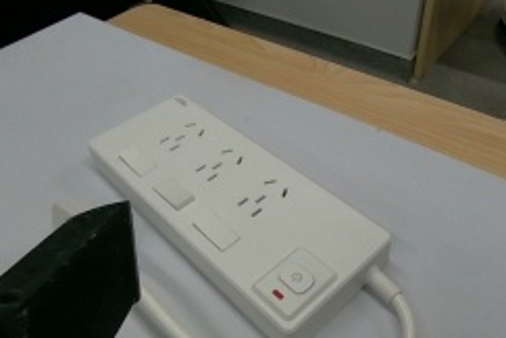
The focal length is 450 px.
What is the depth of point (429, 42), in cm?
145.4
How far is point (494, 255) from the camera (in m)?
0.28
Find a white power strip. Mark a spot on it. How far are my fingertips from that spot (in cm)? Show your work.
Where the fingertips would meet: pixel (322, 218), depth ~ 11.2 cm
White power strip: pixel (286, 249), depth ~ 25.6 cm
Forward = object depth - fingertip depth = 25.6 - 11.2 = 14.4 cm
Right of the fingertips ~ -0.9 cm
Down from the fingertips ~ 2.6 cm
Distance = sqrt(forward**2 + right**2 + down**2) = sqrt(14.4**2 + (-0.9)**2 + 2.6**2) = 14.7 cm
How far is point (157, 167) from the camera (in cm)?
30.8
